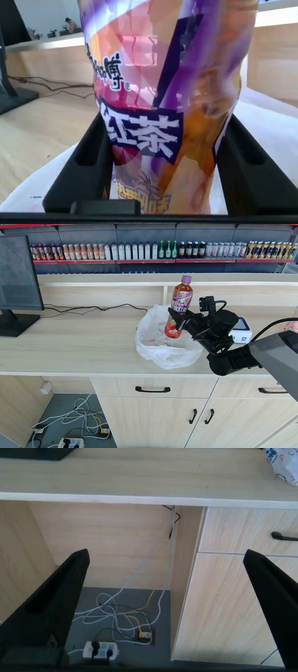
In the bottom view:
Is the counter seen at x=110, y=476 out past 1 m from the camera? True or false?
False.
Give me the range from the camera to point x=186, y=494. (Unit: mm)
Along the camera's viewing axis, point x=186, y=494 is 431 mm out.
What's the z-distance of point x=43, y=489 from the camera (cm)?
In this image, the depth of point x=43, y=489 is roughly 44.3 cm.
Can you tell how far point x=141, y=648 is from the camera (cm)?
The estimated depth of point x=141, y=648 from the camera is 114.2 cm.
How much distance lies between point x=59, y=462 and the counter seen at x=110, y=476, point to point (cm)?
The distance from point x=59, y=462 to the counter seen at x=110, y=476 is 17.5 cm.
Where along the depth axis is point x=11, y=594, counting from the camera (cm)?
In this image, the depth of point x=11, y=594 is roughly 94.8 cm.
